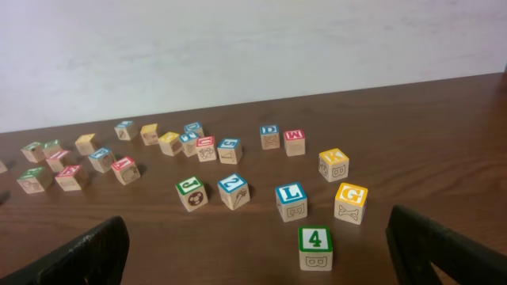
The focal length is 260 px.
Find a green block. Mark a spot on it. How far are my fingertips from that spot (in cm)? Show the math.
Where the fingertips would meet: at (250, 235), depth ~ 9.5 cm
Green block: at (191, 183), depth ~ 34.2 cm
Forward = object depth - fingertip depth = 34.2 - 9.5 = 24.7 cm
Right of the fingertips ~ -7.9 cm
Down from the fingertips ~ 2.1 cm
Total distance = sqrt(forward**2 + right**2 + down**2) = sqrt(24.7**2 + (-7.9)**2 + 2.1**2) = 26.0 cm
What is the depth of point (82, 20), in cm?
53.3
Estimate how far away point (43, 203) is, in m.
0.394
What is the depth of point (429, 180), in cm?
33.1
